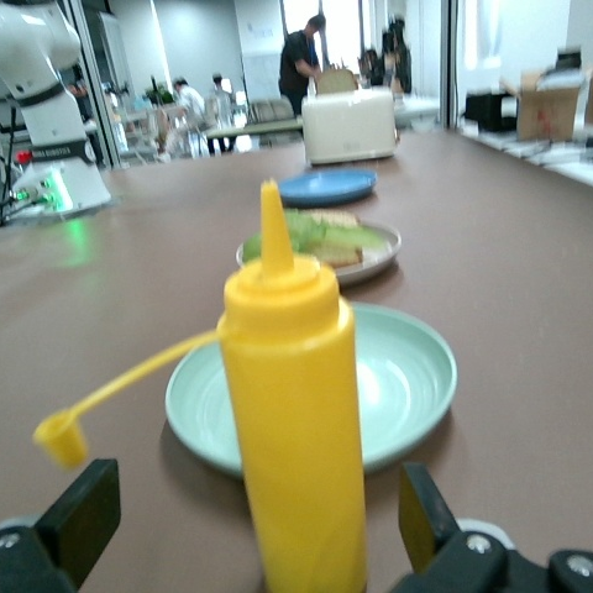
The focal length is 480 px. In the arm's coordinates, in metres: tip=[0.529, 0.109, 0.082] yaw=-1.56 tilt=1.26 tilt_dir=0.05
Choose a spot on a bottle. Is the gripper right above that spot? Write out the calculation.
Bottle: pixel (285, 330)
Where the gripper would land: (264, 472)
Gap right in the picture ≈ 0.015 m
Gap up in the picture ≈ 0.002 m
Picture right, in the arm's axes = (cos(yaw), sin(yaw)) = (cos(-1.56), sin(-1.56)) = (0.011, -1.000)
Picture up, in the arm's axes = (-sin(yaw), cos(yaw)) = (1.000, 0.011)
Move = gap right × picture right + gap up × picture up = 0.015 × (0.011, -1.000) + 0.002 × (1.000, 0.011) = (0.002, -0.015) m
Goal = tip + move = (0.529, 0.109) + (0.002, -0.015) = (0.531, 0.094) m
Length of the move = √(0.002² + (-0.015)²) = 0.015 m
Lined up (within 0.02 m)? 0.015 < 0.02, so yes
